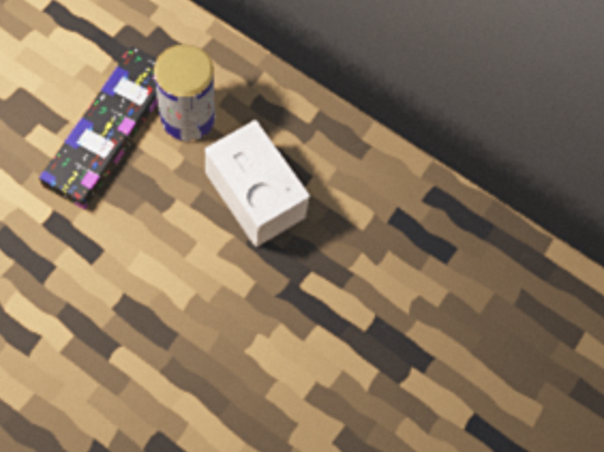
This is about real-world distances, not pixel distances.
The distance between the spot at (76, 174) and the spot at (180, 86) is 6.6 inches.
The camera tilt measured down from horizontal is 69°.
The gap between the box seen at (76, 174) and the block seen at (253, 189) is 3.9 inches.
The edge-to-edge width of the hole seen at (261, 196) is 1.3 inches.
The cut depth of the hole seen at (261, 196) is 0.3 inches.
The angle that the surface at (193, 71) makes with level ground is 0°.
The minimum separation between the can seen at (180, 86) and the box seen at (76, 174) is 0.4 inches.
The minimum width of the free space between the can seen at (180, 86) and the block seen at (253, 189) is 1.6 inches.
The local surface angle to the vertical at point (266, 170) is 90°.
